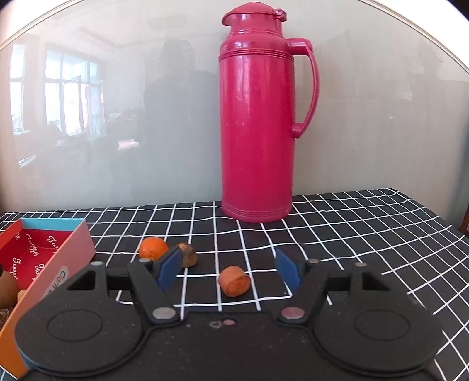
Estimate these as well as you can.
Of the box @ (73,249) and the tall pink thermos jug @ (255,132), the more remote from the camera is the tall pink thermos jug.
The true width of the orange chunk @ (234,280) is 31 mm.
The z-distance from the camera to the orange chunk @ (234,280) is 208 mm.
